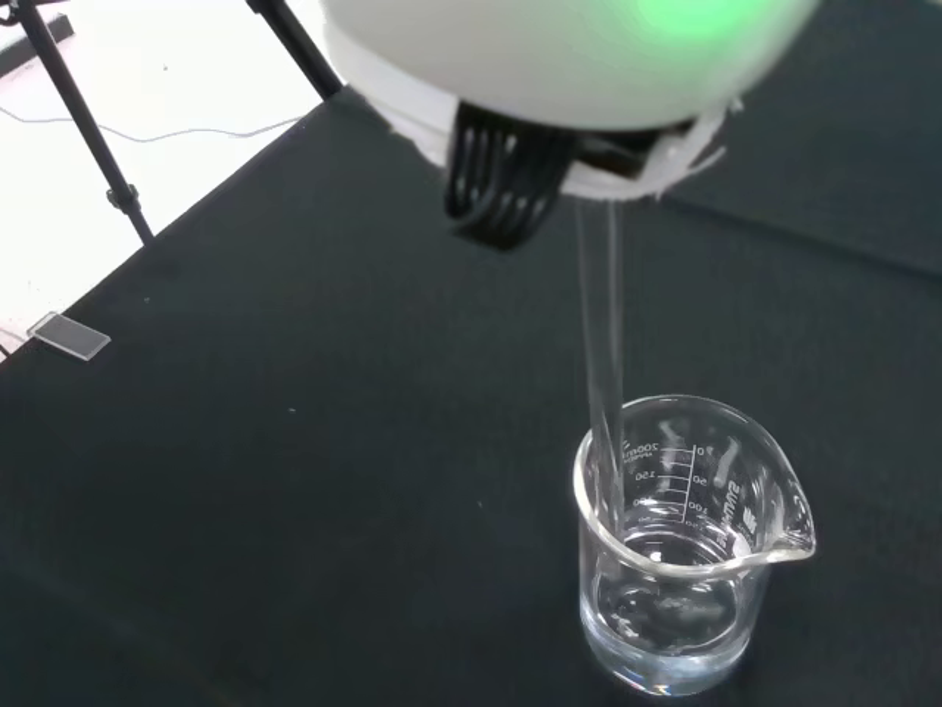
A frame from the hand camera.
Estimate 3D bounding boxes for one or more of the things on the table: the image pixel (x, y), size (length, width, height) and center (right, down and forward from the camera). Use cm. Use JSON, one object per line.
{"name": "glass beaker", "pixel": [673, 582], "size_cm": [6.6, 6.5, 9.5], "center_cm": [6.9, 7.1, 31.3]}

